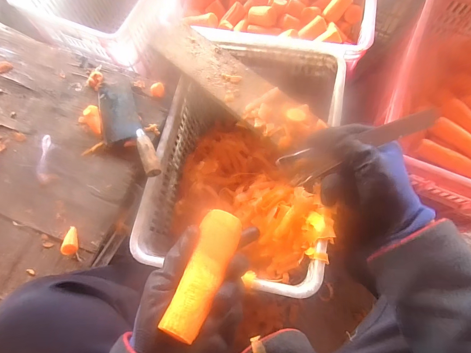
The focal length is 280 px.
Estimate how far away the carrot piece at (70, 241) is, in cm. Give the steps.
Endpoints: (74, 226), (64, 255)
Physical span ≈ 5.5 cm
Apparent span = √((74 − 64)² + (255 − 226)²) = 31 px
Distance from the camera = focal length × physical span / apparent span = 280 × 5.5 / 31 = 49.7 cm
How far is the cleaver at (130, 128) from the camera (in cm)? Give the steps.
Endpoints: (111, 83), (148, 177)
Physical span ≈ 20.7 cm
Apparent span = √((148 − 111)² + (177 − 83)²) = 101 px
Distance from the camera = focal length × physical span / apparent span = 280 × 20.7 / 101 = 57.4 cm
